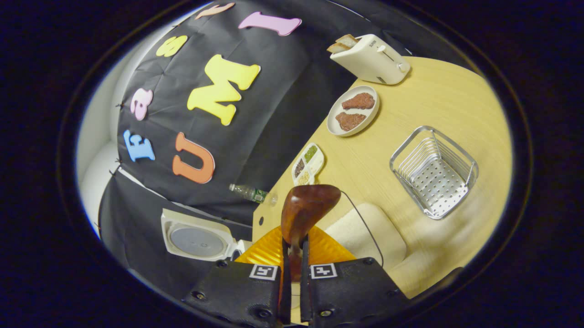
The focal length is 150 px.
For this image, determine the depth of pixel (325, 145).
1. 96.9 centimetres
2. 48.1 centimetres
2
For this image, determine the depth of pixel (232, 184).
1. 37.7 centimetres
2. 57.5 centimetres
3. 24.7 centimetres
2
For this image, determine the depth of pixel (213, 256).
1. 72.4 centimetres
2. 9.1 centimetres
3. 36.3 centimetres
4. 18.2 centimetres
3
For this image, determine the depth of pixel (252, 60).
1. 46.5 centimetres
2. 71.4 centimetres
1
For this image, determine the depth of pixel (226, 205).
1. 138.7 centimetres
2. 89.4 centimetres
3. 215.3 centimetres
2
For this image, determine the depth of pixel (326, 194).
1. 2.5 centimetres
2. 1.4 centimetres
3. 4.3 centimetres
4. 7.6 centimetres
4
